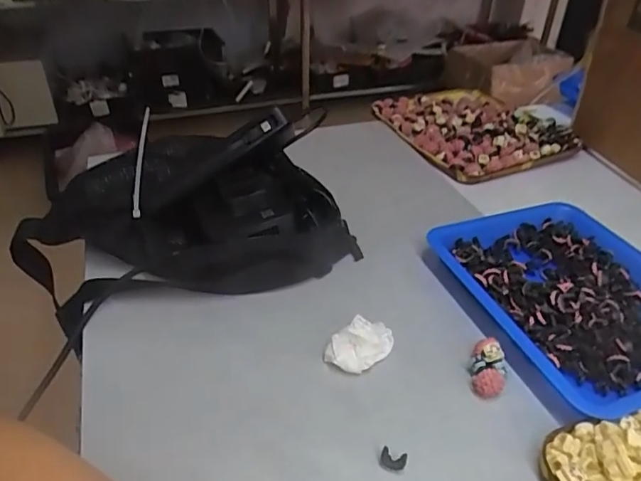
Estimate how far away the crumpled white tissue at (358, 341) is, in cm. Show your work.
Edge pixels: (376, 322), (350, 373)
Real size ≈ 4.3 cm
Apparent size = √((376 - 350)² + (373 - 322)²) = 57 px
Focal length ≈ 510 px
Distance = focal length × real size / apparent size = 510 × 4.3 / 57 = 38.5 cm
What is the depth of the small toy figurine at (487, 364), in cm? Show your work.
Edge pixels: (483, 338), (490, 398)
Real size ≈ 4.3 cm
Apparent size = √((490 - 483)² + (398 - 338)²) = 60 px
Distance = focal length × real size / apparent size = 510 × 4.3 / 60 = 36.5 cm
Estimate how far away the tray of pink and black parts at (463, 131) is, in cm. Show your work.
Edge pixels: (371, 106), (581, 147)
Real size ≈ 30.0 cm
Apparent size = √((581 - 371)² + (147 - 106)²) = 214 px
Distance = focal length × real size / apparent size = 510 × 30.0 / 214 = 71.5 cm
